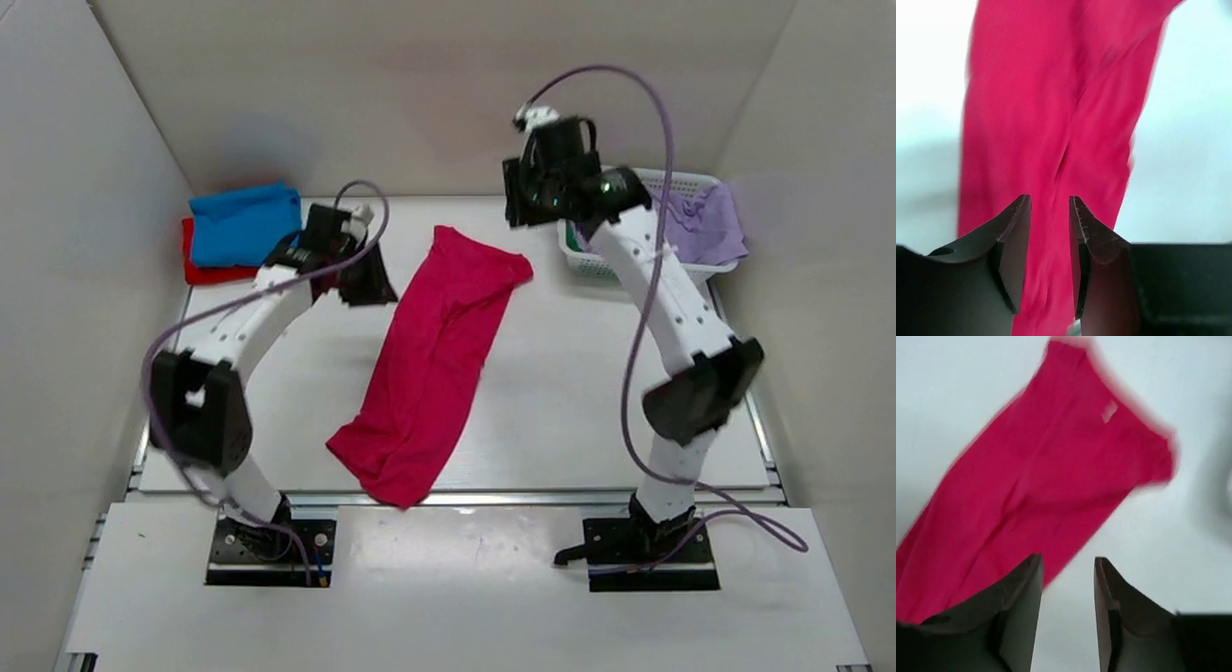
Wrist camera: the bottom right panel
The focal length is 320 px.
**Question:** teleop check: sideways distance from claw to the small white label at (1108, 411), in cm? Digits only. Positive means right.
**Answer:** 4.2

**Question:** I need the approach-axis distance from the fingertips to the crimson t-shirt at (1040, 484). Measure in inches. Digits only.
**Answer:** 9.5

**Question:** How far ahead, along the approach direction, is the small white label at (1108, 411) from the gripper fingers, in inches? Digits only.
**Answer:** 12.5

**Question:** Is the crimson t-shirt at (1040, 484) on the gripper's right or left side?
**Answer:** left

